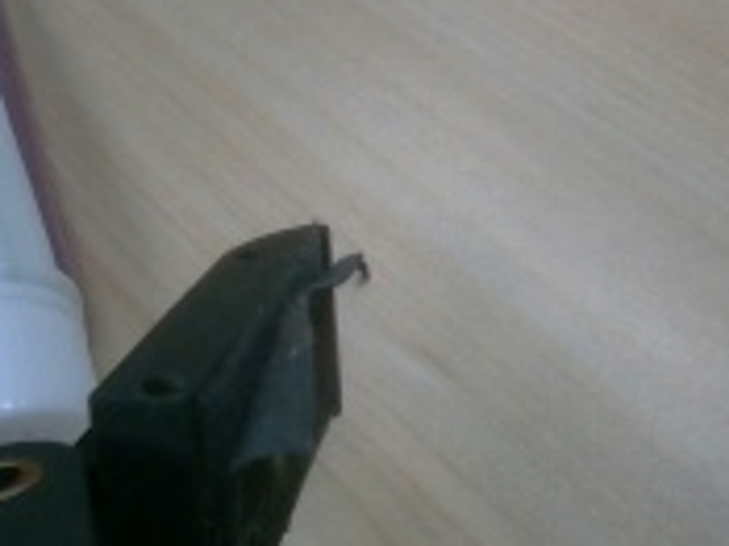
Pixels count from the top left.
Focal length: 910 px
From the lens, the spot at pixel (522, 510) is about 12.1 cm away.
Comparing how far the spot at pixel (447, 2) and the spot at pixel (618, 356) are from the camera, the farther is the spot at pixel (447, 2).
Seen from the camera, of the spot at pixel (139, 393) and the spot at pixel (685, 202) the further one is the spot at pixel (685, 202).
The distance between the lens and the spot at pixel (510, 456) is 12.4 cm.
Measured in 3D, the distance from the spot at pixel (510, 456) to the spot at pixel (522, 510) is 0.7 cm.
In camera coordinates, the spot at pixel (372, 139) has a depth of 15.2 cm.
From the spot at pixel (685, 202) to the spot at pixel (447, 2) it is 5.8 cm.
